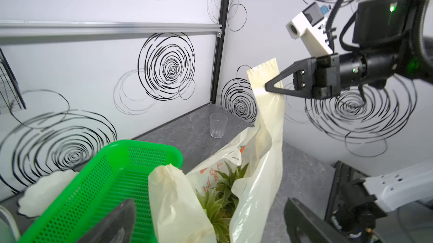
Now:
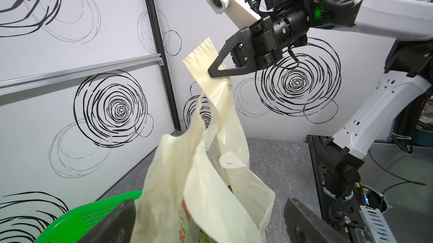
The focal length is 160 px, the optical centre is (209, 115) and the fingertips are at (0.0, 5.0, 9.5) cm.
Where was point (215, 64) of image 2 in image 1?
[273, 81]
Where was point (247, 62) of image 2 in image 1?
[303, 88]
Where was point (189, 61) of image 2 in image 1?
[251, 72]
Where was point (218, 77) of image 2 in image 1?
[272, 93]
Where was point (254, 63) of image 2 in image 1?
[309, 91]
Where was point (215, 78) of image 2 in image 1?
[269, 92]
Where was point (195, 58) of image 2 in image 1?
[257, 72]
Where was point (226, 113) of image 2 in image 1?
[272, 126]
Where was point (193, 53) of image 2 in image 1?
[257, 68]
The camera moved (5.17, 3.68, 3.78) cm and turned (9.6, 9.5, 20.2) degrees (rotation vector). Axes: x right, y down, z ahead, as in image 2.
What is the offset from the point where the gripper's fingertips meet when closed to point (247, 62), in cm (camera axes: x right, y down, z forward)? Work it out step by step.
Same point in image 1: (303, 88)
Lens distortion: small, but non-square pixels can throw off triangulation
Depth by eye ≈ 26.6 cm
Right of the camera ≈ 6.4 cm
Down from the camera ≈ -8.1 cm
Offset = (right, down, depth) - fingertips = (6.4, -8.1, 26.6) - (0.0, 5.0, 9.5) = (6.4, -13.1, 17.1) cm
Between the fingers? no
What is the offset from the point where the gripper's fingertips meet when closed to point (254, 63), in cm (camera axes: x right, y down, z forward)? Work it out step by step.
Same point in image 1: (309, 91)
Lens distortion: small, but non-square pixels can throw off triangulation
Depth by eye ≈ 26.7 cm
Right of the camera ≈ 7.5 cm
Down from the camera ≈ -8.1 cm
Offset = (right, down, depth) - fingertips = (7.5, -8.1, 26.7) - (0.0, 5.0, 9.5) = (7.5, -13.1, 17.2) cm
Between the fingers? no
